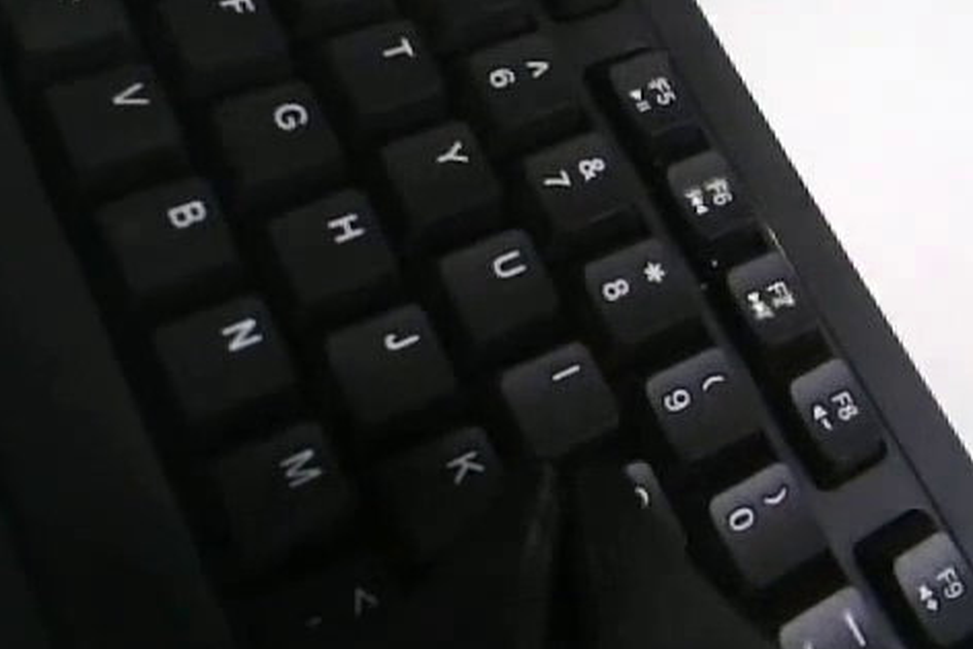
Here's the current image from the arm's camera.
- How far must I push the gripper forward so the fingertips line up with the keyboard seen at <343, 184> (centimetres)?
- 4.4 cm
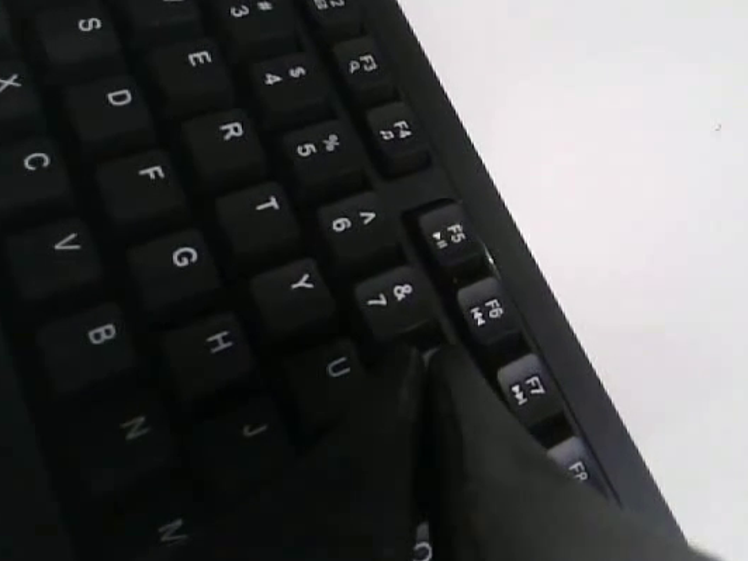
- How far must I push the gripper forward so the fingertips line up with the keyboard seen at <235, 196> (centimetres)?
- 4.1 cm
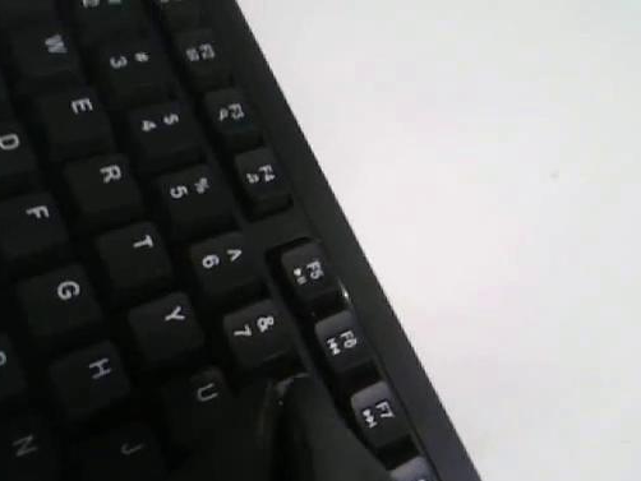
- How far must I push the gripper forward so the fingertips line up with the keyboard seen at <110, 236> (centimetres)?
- 4.1 cm
